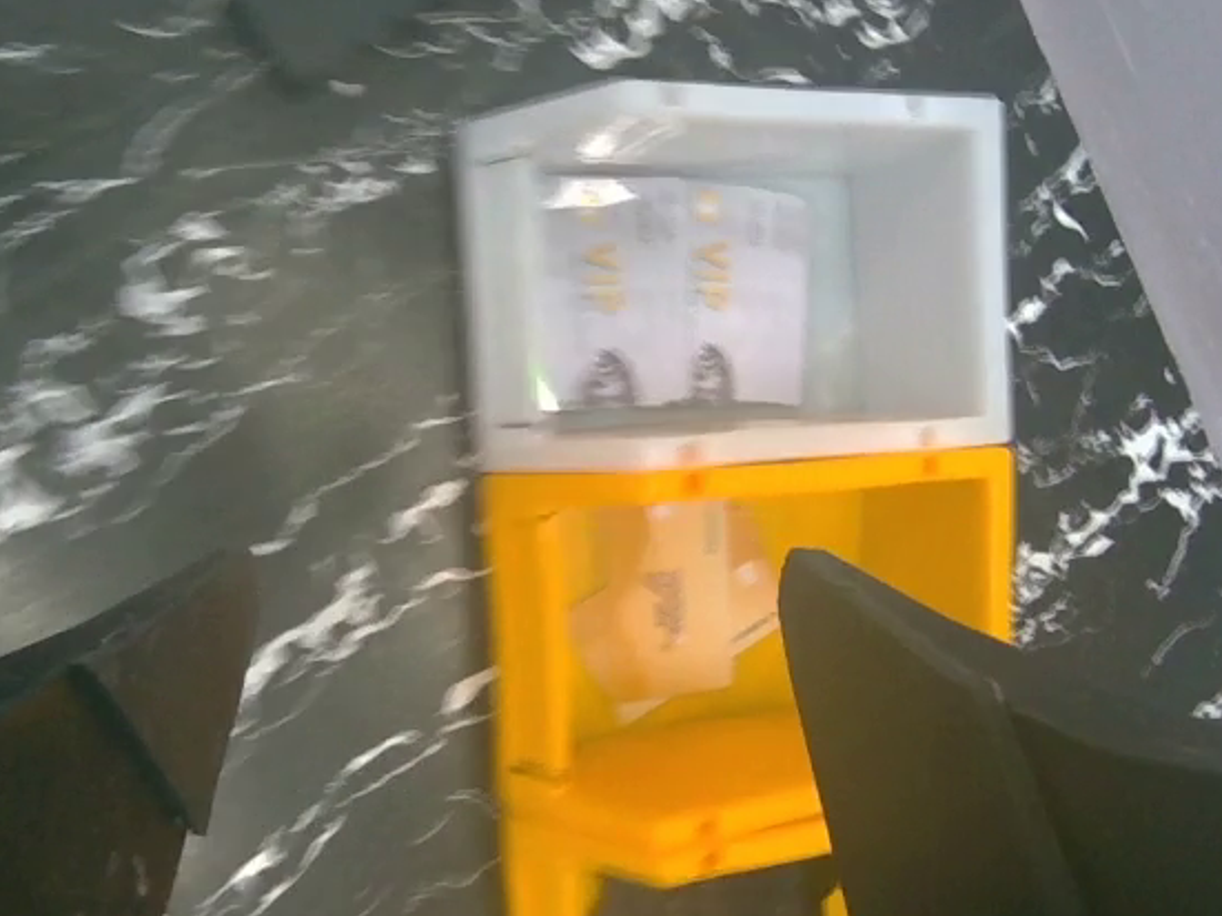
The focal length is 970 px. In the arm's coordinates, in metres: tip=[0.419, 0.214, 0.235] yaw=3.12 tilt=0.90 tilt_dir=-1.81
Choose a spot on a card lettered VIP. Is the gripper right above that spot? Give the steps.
Card lettered VIP: pixel (675, 291)
Spot straight below the gripper: (360, 496)
Error right in the image: about 0.120 m
Error up in the image: about 0.079 m
Image right, in the arm's axes = (cos(yaw), sin(yaw)) = (cos(3.12), sin(3.12)) = (-1.000, 0.022)
Image up, in the arm's axes = (-sin(yaw), cos(yaw)) = (-0.022, -1.000)
Move = error right * image right + error up * image up = 0.120 * (-1.000, 0.022) + 0.079 * (-0.022, -1.000) = (-0.122, -0.076) m
Target = tip + move = (0.419, 0.214) + (-0.122, -0.076) = (0.297, 0.138) m
Distance to move = sqrt((-0.122)^2 + (-0.076)^2) = 0.144 m
Lined up (within 0.02 m)? 0.144 >= 0.02, so no
